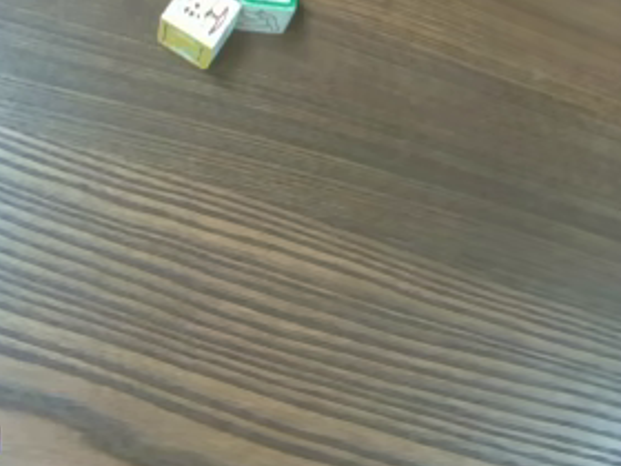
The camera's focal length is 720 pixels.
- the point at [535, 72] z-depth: 44cm
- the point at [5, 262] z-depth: 34cm
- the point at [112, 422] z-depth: 34cm
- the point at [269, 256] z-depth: 37cm
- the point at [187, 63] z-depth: 38cm
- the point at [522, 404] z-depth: 40cm
